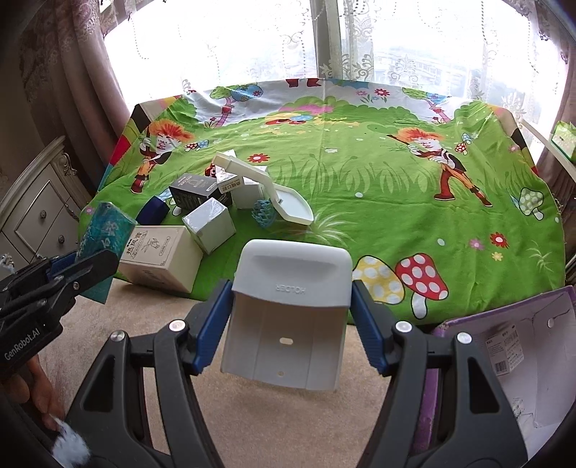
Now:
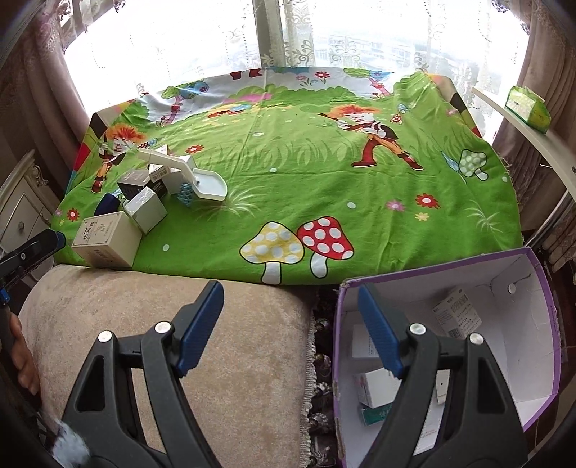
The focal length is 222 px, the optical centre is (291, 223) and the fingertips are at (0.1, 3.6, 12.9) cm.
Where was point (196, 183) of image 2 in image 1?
[279, 201]
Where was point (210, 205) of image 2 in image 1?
[292, 229]
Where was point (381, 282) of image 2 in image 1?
[468, 321]
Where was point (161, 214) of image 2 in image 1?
[228, 232]
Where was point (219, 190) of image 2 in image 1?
[303, 212]
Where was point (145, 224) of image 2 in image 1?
[210, 243]
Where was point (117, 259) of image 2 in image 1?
[173, 283]
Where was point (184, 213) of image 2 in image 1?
[259, 234]
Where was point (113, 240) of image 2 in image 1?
[173, 262]
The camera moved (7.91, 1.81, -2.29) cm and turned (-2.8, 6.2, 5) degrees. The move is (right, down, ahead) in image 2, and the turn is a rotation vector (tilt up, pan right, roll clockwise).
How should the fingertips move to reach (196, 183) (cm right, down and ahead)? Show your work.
In image 1: (279, 201)
Lens distortion: too large to triangulate
Estimated depth ≈ 26.3 cm
Right of the camera ≈ -12.2 cm
Down from the camera ≈ -5.2 cm
Offset = (right, down, depth) - fingertips = (-12.2, -5.2, 26.3) - (0.1, 3.6, 12.9) = (-12.3, -8.8, 13.4) cm
If I closed now, would that point be between the fingertips? no
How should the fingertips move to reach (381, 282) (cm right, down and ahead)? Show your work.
In image 1: (468, 321)
Lens distortion: too large to triangulate
Estimated depth ≈ 19.4 cm
Right of the camera ≈ 8.5 cm
Down from the camera ≈ 5.6 cm
Offset = (right, down, depth) - fingertips = (8.5, 5.6, 19.4) - (0.1, 3.6, 12.9) = (8.4, 2.0, 6.5) cm
If I closed now, would that point be between the fingertips? no
